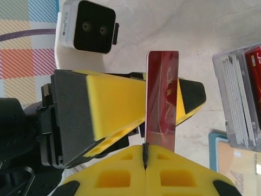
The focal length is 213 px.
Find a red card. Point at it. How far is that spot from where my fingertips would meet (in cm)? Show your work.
Where the fingertips would meet: at (145, 157), depth ≈ 9.3 cm
Red card: at (162, 98), depth ≈ 10.2 cm
Forward = object depth − fingertip depth = 10.2 − 9.3 = 0.9 cm
Right of the fingertips ≈ 0.8 cm
Down from the fingertips ≈ -2.5 cm
Distance = √(forward² + right² + down²) = √(0.9² + 0.8² + (-2.5)²) = 2.8 cm
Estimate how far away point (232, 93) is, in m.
0.210
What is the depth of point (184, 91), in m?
0.165
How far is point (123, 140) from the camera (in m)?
0.187
